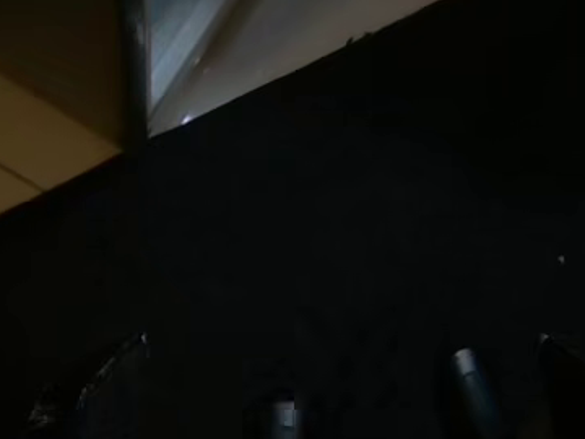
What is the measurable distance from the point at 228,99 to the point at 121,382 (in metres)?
0.63

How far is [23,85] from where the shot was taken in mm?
668

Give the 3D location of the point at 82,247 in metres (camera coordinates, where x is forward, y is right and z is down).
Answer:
(0.649, -0.206, 0.029)

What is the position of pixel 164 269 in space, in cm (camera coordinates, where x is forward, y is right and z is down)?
(66.2, -12.7, 5.1)

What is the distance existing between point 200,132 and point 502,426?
1.440 feet

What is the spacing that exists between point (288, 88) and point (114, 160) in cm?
19.9

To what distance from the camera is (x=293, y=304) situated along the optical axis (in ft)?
2.22

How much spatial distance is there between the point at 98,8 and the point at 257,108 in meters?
0.31

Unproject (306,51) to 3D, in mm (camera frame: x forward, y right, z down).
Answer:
(733, 16, -181)

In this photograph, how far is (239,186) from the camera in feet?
2.27

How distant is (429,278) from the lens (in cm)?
70.6

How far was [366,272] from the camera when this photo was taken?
0.70 m

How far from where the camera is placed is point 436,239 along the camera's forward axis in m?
0.72

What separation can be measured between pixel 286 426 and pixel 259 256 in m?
0.18

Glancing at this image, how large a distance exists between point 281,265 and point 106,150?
21.2 centimetres

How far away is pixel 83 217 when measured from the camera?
2.151ft

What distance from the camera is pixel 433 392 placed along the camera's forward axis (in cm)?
68.1

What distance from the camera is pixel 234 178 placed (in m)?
0.69
